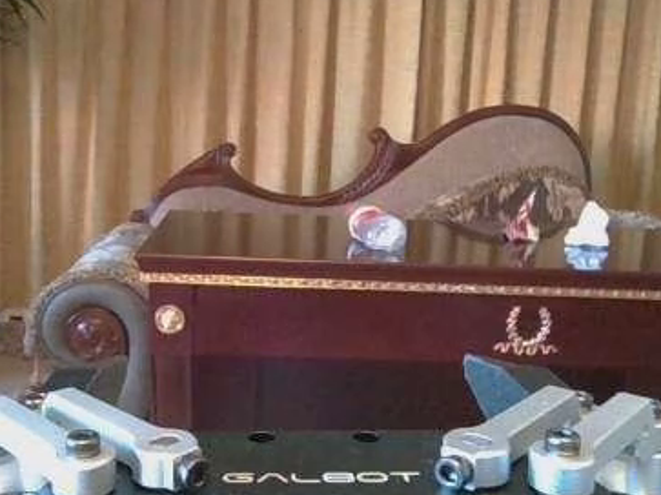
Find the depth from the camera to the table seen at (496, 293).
Estimated at 111.6 cm.

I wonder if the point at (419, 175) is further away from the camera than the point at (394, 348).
yes

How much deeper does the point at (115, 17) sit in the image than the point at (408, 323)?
183.5 cm, approximately.

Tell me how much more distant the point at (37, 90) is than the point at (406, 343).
By about 183.3 cm.

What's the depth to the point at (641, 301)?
Roughly 114.3 cm from the viewpoint.

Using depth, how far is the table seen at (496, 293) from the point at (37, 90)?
The distance is about 249.1 cm.

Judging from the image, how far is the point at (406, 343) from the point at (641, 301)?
Estimated: 36.2 cm.

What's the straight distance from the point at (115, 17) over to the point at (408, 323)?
Roughly 237.6 cm in a straight line.

